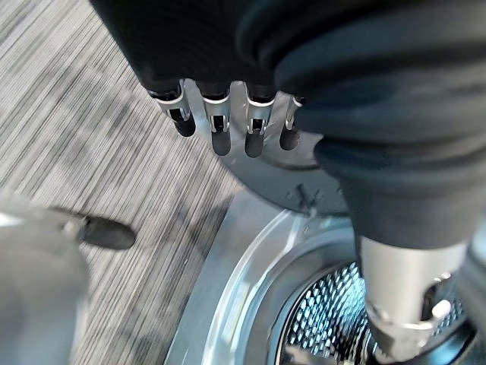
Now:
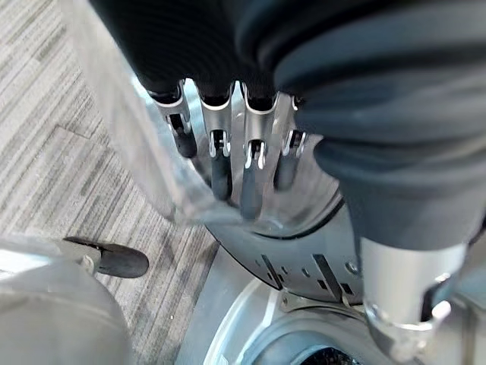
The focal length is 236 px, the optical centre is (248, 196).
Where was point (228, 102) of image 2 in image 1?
on the gripper
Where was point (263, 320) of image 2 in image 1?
[280, 255]
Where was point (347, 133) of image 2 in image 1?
on the gripper
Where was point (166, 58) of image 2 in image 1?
on the gripper
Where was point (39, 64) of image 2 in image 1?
out of view
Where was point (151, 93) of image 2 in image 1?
on the gripper
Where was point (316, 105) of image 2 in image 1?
on the gripper
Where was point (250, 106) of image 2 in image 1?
on the gripper
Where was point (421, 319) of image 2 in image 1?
on the gripper
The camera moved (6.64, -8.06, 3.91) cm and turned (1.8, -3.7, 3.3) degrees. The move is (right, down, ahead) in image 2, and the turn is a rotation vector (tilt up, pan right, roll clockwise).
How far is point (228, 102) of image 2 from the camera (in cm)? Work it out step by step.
Same point in image 1: it moves with the camera, so can't triangulate
Depth by eye ~ 13.0 cm
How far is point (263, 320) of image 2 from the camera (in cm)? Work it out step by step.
Same point in image 1: (280, 255)
Lens distortion: small
Corrected for the turn = (280, 255) rotated by (-1.8, 3.7, -3.3) degrees = (300, 261)
Disparity in y = 261 - 320 = -59 px
Pixels from centre = 261 - 196 = 65 px
Depth = (focal length * move down - pixels from centre * move ahead) / disparity = (236 * (-8.06) - 65 * 3.91) / (-59) = (-1902.16 - 254.15) / (-59) = -2156.31 / (-59) = 36.5 cm
